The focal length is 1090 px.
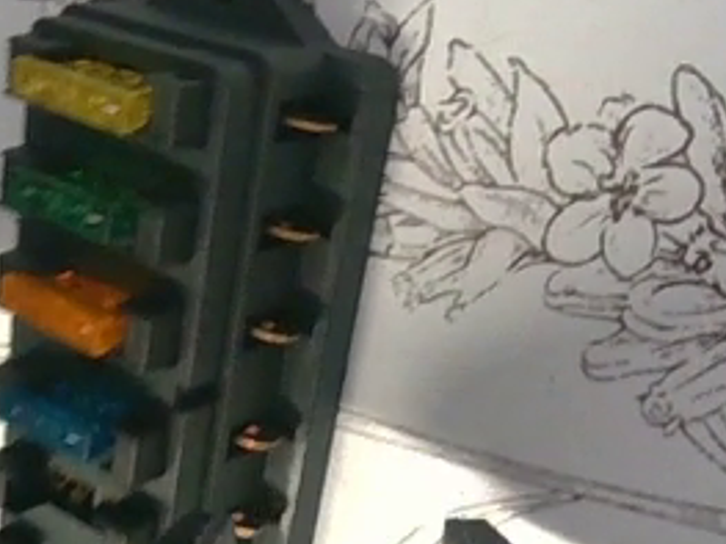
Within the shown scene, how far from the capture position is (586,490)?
151mm

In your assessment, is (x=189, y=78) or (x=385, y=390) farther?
(x=385, y=390)

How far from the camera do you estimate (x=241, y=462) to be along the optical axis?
16.1 cm

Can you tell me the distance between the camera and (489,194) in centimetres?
15.2

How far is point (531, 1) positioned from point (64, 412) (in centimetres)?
8.4

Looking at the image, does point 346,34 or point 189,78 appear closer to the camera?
point 189,78

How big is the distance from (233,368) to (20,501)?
1.65 inches

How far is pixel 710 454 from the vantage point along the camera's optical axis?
142mm

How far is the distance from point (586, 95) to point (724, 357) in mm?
38

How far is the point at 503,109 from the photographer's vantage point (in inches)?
5.86

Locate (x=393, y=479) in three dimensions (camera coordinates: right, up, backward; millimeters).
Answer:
(5, -32, -167)

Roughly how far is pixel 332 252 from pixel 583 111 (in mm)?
39

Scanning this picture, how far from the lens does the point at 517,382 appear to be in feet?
0.505

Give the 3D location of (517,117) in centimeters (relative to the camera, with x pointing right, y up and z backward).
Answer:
(2.1, 2.0, -14.8)

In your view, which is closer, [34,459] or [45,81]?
[45,81]

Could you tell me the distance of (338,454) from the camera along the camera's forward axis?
0.562 ft

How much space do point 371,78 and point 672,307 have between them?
0.165ft

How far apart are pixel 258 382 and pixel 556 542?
0.162 feet

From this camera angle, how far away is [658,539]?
147 mm

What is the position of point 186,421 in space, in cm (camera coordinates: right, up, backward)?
(-2.5, -2.1, -14.9)

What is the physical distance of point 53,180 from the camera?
14.6cm
